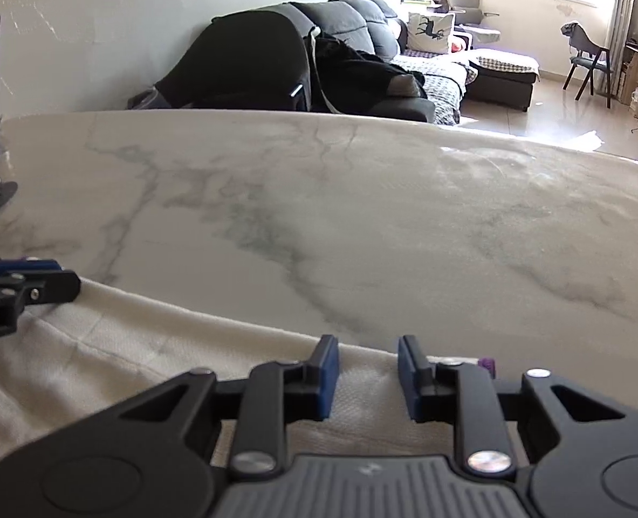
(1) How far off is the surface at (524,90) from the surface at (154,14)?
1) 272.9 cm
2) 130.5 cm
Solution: 1)
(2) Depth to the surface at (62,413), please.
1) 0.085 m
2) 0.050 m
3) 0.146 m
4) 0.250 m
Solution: 3)
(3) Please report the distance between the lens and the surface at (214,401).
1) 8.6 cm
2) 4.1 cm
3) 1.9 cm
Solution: 1)
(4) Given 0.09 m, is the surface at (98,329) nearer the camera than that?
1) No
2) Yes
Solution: 1)
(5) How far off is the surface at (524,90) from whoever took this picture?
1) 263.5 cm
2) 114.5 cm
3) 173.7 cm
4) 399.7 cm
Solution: 1)
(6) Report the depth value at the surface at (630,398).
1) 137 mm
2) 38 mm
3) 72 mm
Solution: 1)
